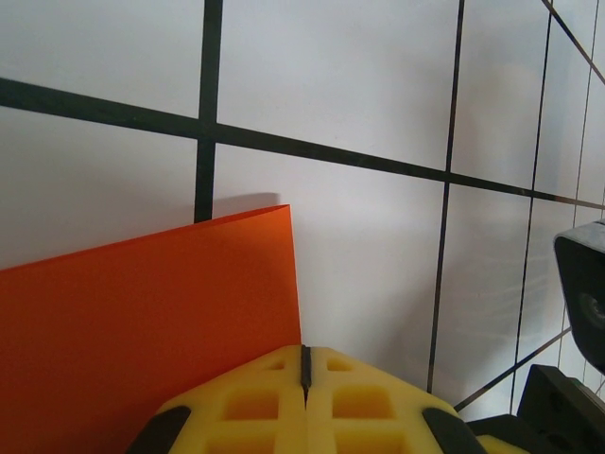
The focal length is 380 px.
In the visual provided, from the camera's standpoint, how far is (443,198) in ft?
0.461

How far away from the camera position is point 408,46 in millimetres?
117

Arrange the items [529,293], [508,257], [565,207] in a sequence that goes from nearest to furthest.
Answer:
[508,257] → [529,293] → [565,207]

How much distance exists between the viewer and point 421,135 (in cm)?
12.6

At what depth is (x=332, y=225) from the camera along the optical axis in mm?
101

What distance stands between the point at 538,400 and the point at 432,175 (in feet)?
0.293

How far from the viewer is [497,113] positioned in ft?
0.548

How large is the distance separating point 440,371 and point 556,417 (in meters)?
0.040

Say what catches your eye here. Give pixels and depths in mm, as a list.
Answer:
- paper (143, 323): 67 mm

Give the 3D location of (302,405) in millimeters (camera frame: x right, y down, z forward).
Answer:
(0, 31, 65)

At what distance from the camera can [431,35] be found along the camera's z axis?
12.5 cm

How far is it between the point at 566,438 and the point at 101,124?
0.151 meters

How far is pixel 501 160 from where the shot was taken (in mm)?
174

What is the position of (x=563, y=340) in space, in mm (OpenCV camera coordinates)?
(204, 87, 287)

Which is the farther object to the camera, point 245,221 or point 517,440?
point 517,440

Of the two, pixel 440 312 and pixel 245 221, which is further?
pixel 440 312

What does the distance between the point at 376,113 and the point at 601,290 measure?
0.075 m

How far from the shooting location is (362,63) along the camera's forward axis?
103 millimetres
